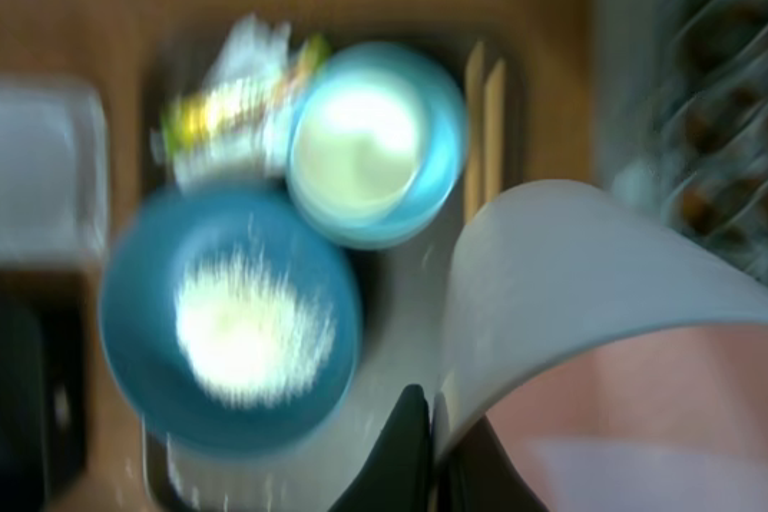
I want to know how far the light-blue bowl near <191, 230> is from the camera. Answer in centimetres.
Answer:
The camera sees the light-blue bowl near <191, 230> at a depth of 36.3 cm.
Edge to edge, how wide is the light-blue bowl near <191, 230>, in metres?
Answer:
The real-world width of the light-blue bowl near <191, 230> is close to 0.195 m.
